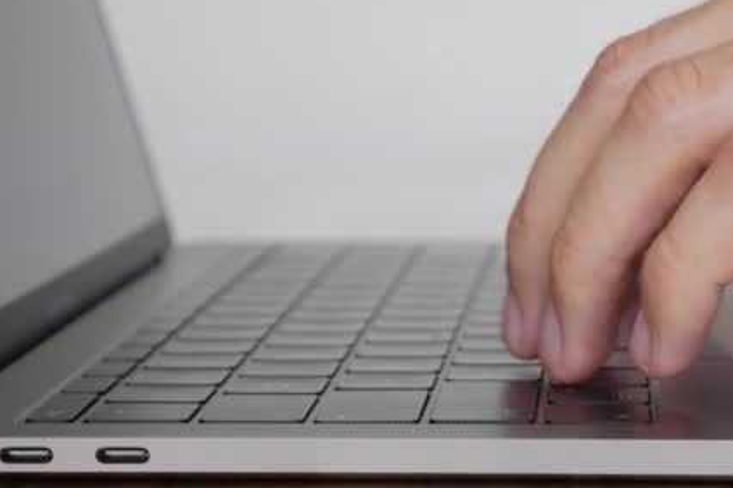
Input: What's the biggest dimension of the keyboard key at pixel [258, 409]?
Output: 0.017 m
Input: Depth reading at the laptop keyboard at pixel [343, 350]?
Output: 0.371 m
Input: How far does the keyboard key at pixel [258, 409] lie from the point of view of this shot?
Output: 0.332 m
